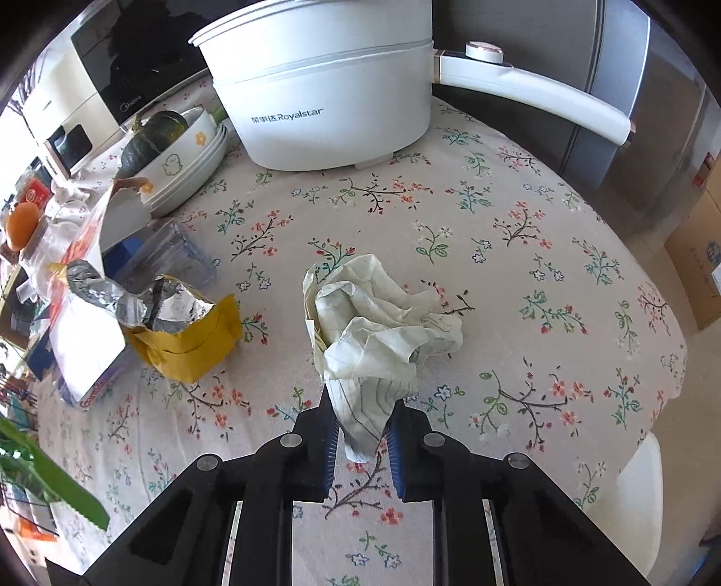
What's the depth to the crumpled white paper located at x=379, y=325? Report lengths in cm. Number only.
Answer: 11.0
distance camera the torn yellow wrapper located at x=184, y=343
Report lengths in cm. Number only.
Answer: 12.5
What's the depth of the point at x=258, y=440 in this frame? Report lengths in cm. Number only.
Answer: 14.9
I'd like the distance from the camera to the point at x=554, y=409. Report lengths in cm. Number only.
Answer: 13.0
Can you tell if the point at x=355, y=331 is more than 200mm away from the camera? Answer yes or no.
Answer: no
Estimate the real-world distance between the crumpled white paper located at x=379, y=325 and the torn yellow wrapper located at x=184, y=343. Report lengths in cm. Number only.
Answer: 10.2
